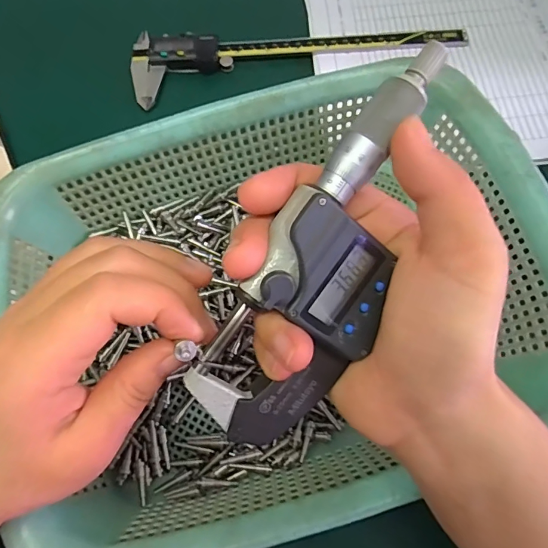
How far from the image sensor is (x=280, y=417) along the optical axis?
0.561 feet

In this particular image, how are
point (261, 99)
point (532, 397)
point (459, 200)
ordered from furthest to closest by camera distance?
point (261, 99), point (532, 397), point (459, 200)

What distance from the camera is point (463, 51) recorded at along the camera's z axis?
0.36 m

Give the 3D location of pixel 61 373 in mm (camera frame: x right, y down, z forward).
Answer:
(-69, 32, 142)

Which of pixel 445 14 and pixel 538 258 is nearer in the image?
pixel 538 258

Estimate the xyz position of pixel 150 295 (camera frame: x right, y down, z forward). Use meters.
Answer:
(-0.043, 0.007, 0.150)

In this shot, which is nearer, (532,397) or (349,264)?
(349,264)

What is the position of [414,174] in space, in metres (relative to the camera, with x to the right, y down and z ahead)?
(0.047, -0.033, 0.145)

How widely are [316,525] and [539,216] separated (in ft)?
0.61

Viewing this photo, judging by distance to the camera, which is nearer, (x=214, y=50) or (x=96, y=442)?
(x=96, y=442)

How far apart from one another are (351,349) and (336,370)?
1.6 cm

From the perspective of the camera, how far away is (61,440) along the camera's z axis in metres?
0.15

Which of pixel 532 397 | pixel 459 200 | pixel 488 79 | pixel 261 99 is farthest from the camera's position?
pixel 488 79

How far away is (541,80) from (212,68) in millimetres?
268

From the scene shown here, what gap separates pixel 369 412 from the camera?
160 mm

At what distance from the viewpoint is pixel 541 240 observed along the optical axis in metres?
0.23

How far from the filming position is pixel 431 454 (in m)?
0.15

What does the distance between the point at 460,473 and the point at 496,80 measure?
0.32m

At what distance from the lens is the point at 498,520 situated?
0.16 metres

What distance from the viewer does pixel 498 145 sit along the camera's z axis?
23.7 cm

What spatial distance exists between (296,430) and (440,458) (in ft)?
0.39

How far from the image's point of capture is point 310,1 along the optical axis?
38.7 cm

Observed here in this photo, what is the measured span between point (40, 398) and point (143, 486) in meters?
0.14
